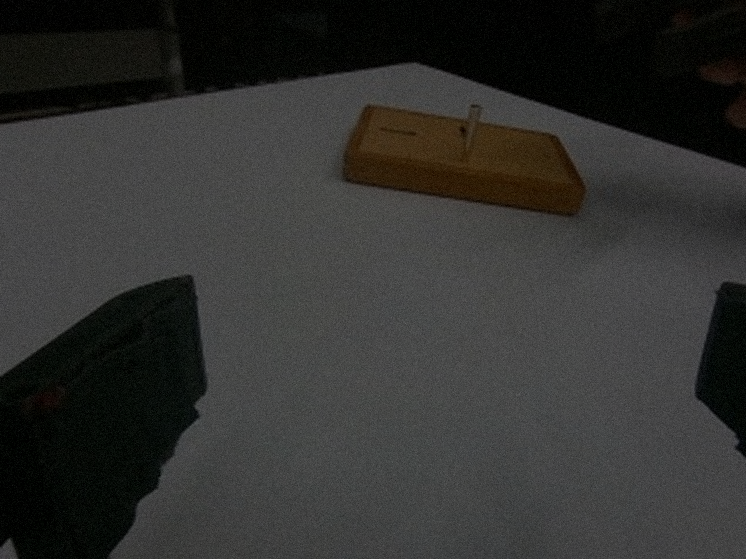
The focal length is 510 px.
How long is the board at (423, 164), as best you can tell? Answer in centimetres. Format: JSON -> {"answer_cm": 16.3}
